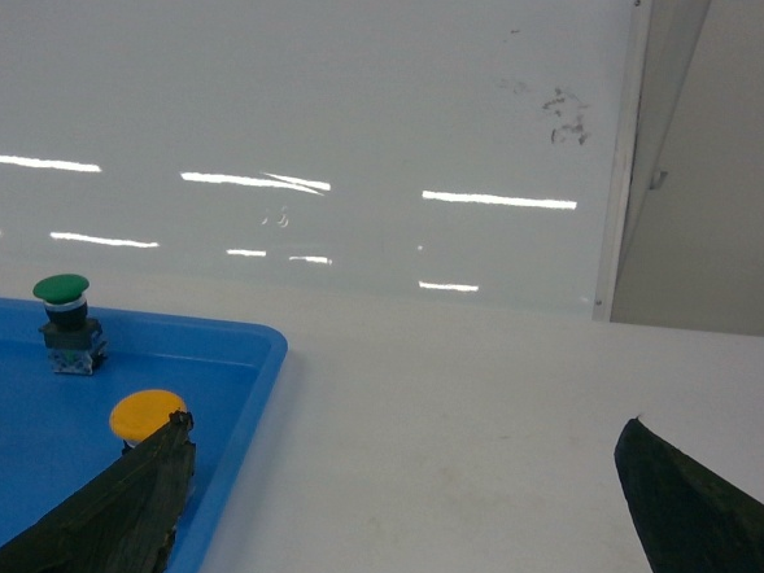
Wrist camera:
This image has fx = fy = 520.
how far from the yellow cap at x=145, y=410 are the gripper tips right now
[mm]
The fingertips are 223 millimetres from the yellow cap at x=145, y=410.
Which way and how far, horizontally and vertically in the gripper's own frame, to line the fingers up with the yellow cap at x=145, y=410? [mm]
To line the gripper up with the yellow cap at x=145, y=410 in its own frame, it should move 128 millimetres to the left and 116 millimetres down.
